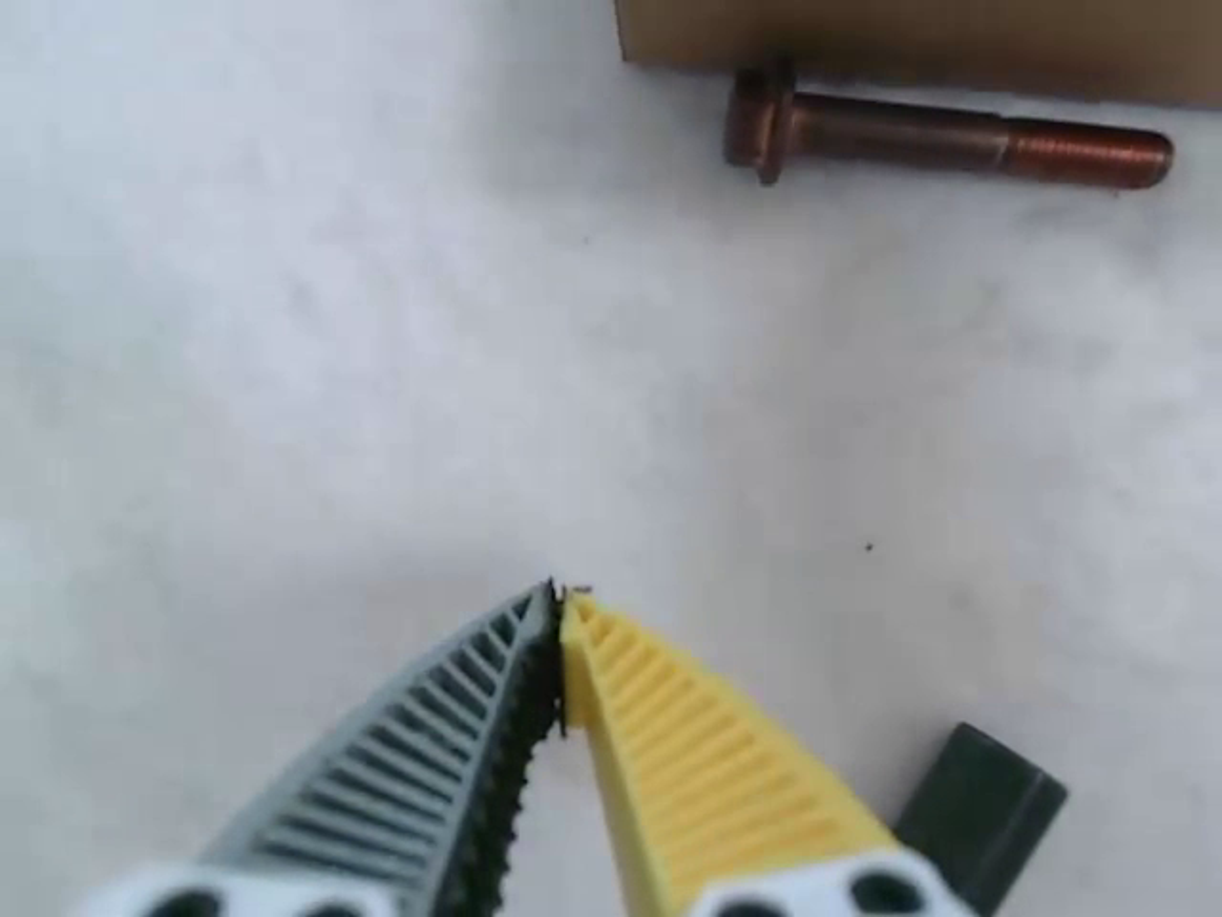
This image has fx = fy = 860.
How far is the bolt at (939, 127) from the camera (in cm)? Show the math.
True size ≈ 6.9 cm
Opposite edges: (726, 125), (1148, 130)
Apparent size = sqrt((1148 - 726)^2 + (130 - 125)^2) = 422 px
Distance from the camera = focal length * true size / apparent size = 860 * 6.9 / 422 = 14.1 cm
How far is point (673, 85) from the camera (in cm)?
15.2
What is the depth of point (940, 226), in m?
0.149
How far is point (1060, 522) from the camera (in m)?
0.146
